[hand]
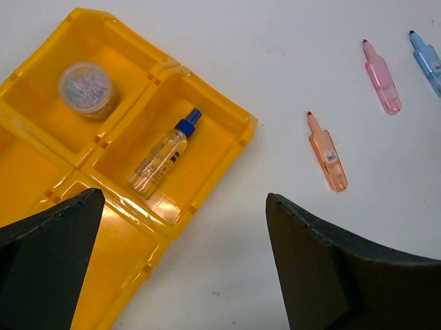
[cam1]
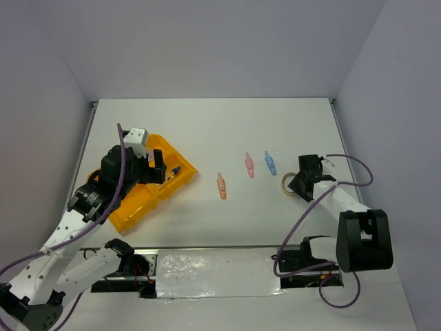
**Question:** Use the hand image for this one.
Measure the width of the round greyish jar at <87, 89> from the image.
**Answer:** Roughly 62 millimetres.

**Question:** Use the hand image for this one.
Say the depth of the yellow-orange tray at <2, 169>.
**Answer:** It's roughly 364 millimetres from the lens.

